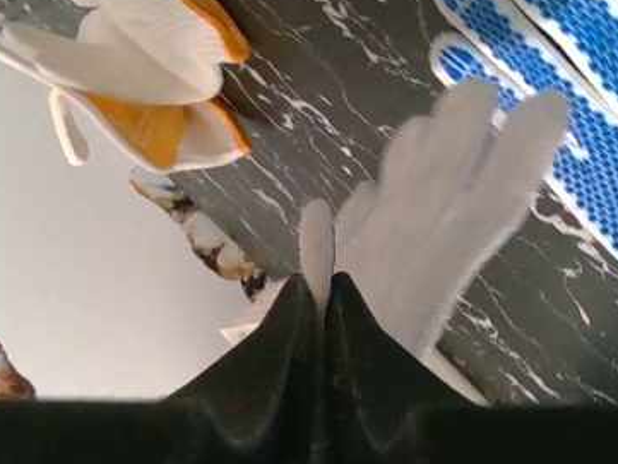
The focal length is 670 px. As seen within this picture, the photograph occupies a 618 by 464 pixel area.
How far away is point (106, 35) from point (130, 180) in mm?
408

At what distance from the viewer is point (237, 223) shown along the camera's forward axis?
717 millimetres

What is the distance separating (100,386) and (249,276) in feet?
0.703

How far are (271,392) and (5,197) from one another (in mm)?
817

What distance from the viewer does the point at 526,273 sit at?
33.3 cm

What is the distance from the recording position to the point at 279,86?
382 mm

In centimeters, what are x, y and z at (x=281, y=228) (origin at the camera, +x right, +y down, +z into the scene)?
(-2.4, -0.4, 59.9)

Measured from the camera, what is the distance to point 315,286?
131mm

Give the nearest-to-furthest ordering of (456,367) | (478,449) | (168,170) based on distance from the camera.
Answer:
1. (478,449)
2. (168,170)
3. (456,367)

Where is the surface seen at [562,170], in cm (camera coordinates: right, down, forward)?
(9.2, -2.3, 24.0)

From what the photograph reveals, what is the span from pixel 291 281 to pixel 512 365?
0.344 meters

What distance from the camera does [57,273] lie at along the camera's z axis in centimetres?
80.8

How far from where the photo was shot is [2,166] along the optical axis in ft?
2.690

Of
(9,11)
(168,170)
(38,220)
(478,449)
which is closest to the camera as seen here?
(478,449)

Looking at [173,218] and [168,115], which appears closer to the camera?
[168,115]

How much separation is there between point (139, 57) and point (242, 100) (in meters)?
0.073

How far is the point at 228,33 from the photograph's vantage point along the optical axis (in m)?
0.359

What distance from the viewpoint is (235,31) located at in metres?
0.360

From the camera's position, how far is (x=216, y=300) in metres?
0.839

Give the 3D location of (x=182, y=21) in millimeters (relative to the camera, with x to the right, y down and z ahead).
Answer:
(-70, -117, 370)

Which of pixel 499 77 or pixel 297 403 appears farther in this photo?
pixel 499 77

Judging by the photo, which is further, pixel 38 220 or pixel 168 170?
pixel 38 220

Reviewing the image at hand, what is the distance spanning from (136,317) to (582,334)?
592mm
